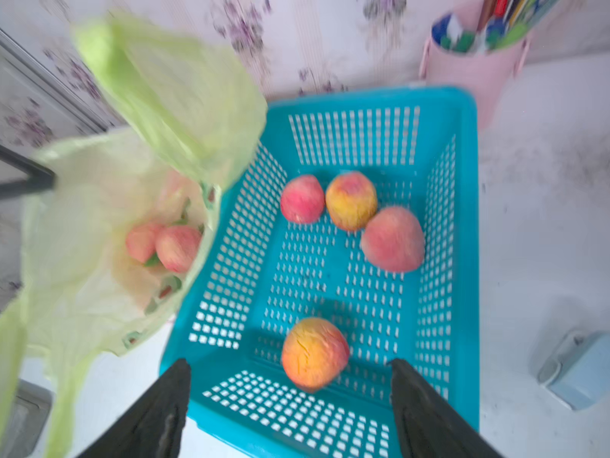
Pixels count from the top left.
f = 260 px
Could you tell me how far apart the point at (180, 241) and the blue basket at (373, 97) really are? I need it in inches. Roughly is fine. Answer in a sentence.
The segment joining the point at (180, 241) and the blue basket at (373, 97) has a length of 12 inches.
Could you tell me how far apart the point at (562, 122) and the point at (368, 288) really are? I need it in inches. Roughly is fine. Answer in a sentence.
The segment joining the point at (562, 122) and the point at (368, 288) has a length of 13 inches.
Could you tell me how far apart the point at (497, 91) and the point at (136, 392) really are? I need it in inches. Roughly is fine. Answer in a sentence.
The segment joining the point at (497, 91) and the point at (136, 392) has a length of 23 inches.
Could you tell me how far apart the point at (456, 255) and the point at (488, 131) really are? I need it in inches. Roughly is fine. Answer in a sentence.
The segment joining the point at (456, 255) and the point at (488, 131) has a length of 10 inches.
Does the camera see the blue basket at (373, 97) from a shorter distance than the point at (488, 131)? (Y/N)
Y
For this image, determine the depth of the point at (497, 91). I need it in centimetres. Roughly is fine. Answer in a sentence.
The range from the camera to the point at (497, 91) is 32 centimetres.
